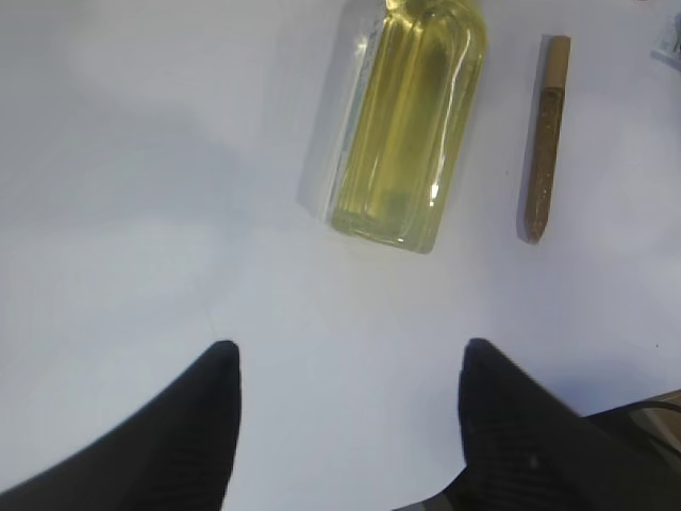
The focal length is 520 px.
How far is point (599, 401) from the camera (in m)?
0.357
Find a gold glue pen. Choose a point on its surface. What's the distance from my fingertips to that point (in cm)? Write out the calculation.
Where the fingertips would meet: pixel (350, 376), depth ~ 12.0 cm
Gold glue pen: pixel (545, 132), depth ~ 33.0 cm
Forward = object depth - fingertip depth = 33.0 - 12.0 = 21.0 cm
Right of the fingertips ~ 12.6 cm
Down from the fingertips ~ -9.8 cm
Distance = sqrt(forward**2 + right**2 + down**2) = sqrt(21.0**2 + 12.6**2 + (-9.8)**2) = 26.4 cm
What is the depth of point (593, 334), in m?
0.353
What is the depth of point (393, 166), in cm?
30.8
